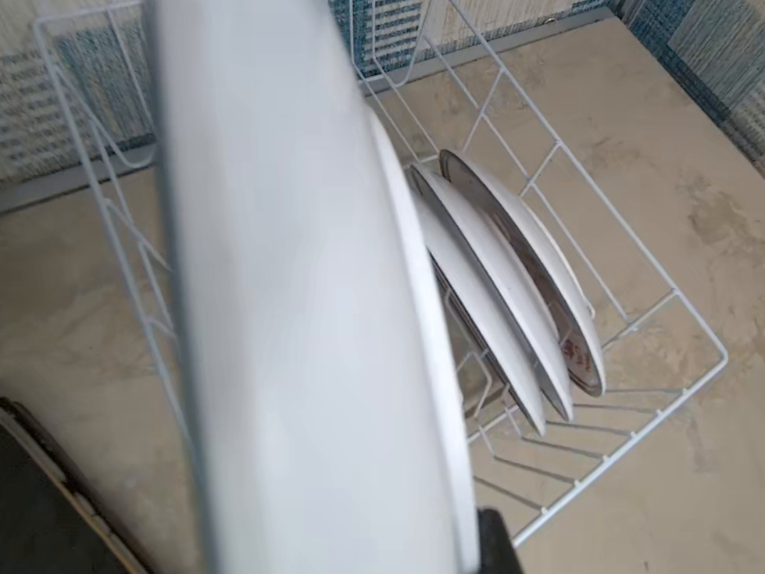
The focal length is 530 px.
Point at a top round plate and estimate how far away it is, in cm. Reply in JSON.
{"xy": [491, 254], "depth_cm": 28.8}
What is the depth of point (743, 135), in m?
0.713
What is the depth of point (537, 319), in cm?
28.8
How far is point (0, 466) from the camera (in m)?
0.311
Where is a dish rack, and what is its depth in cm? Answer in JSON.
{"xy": [423, 88], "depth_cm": 59.2}
